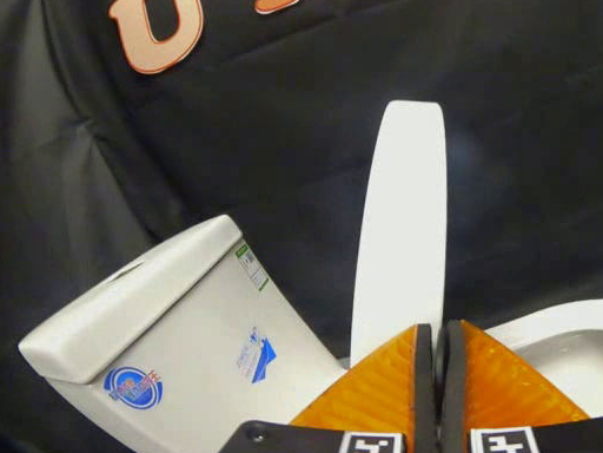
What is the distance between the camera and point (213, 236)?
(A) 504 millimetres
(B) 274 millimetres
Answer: A
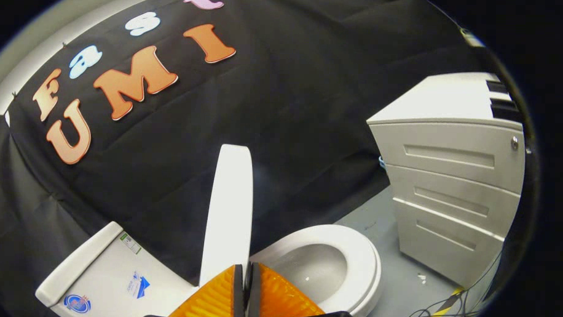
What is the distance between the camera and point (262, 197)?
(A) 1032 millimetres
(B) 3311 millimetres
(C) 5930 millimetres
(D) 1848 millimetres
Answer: A
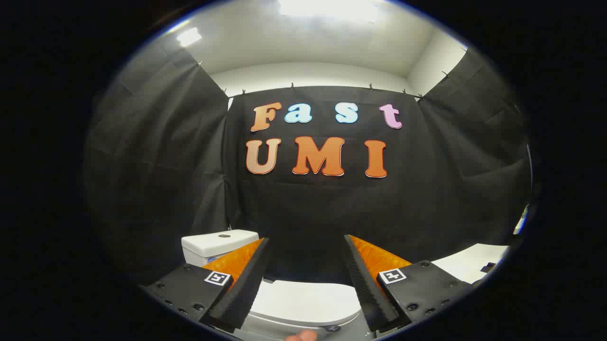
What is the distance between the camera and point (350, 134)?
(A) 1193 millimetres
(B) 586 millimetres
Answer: A
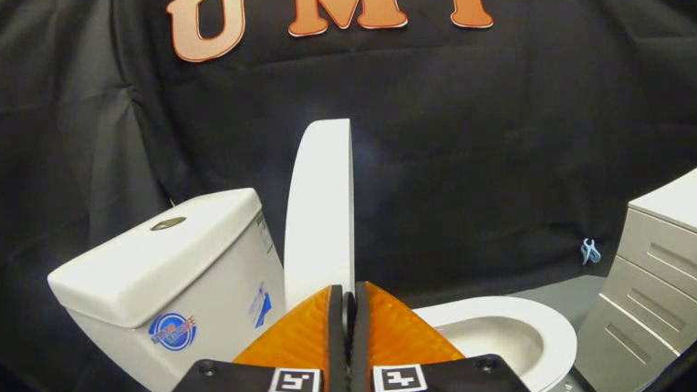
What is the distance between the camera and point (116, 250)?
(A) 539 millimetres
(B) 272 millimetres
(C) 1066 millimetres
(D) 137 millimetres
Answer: B
